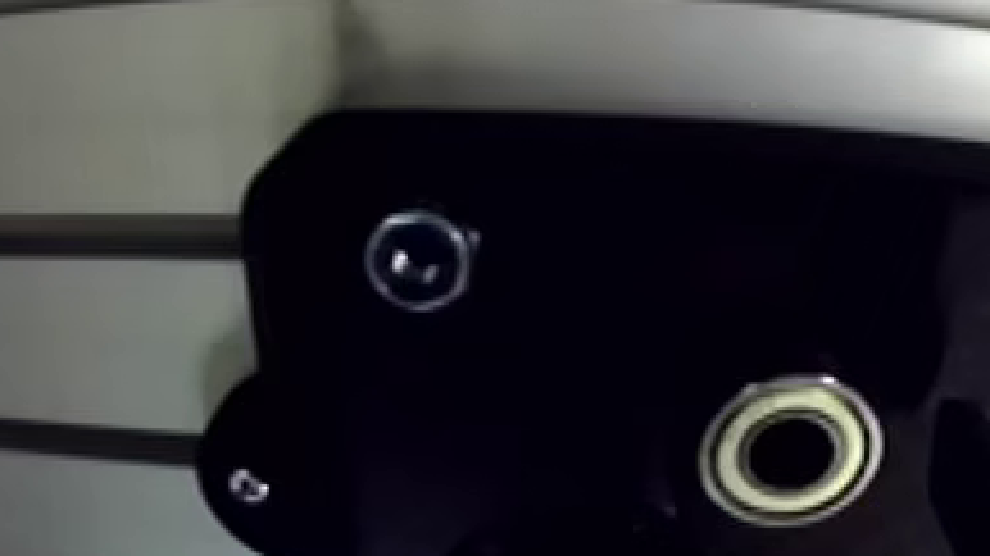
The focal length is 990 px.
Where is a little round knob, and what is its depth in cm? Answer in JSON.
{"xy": [419, 257], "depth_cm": 15.8}
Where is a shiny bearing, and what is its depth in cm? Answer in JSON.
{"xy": [793, 452], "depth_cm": 18.1}
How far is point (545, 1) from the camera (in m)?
0.152
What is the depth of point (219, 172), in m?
0.164
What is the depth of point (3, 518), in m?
0.206
